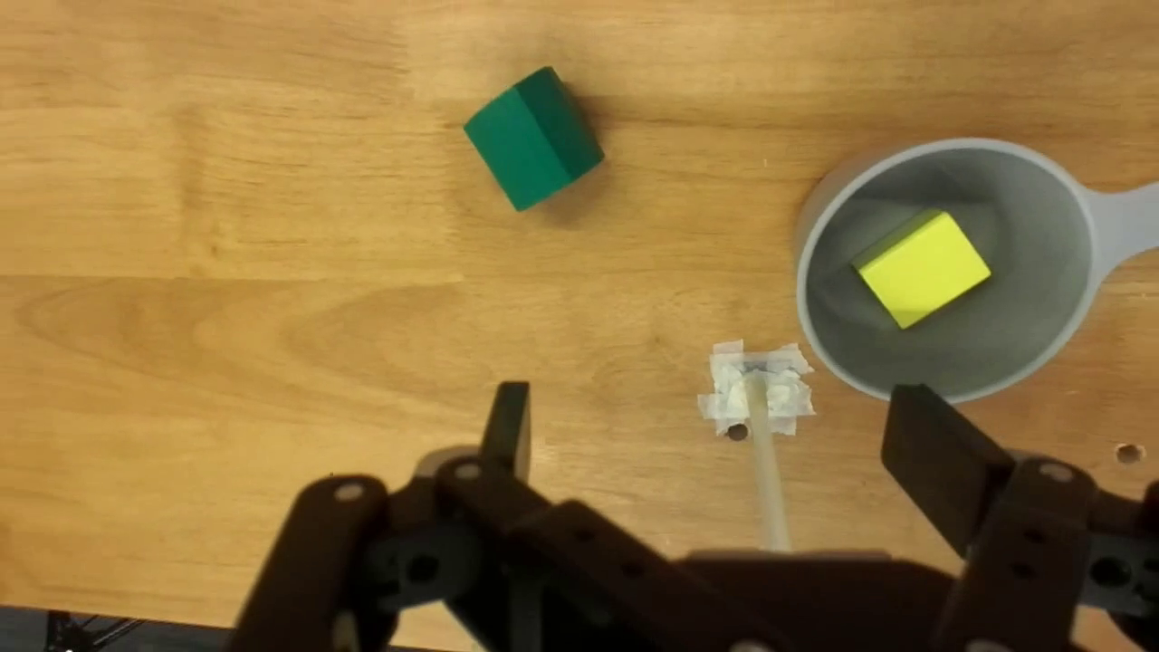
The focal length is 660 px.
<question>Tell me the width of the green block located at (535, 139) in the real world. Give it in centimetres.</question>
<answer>~3.9 cm</answer>
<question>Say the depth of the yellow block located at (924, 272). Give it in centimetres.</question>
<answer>~22.2 cm</answer>
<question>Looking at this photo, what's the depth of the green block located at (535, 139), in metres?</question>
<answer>~0.230 m</answer>
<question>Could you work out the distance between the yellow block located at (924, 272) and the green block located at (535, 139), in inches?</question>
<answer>~5.5 in</answer>
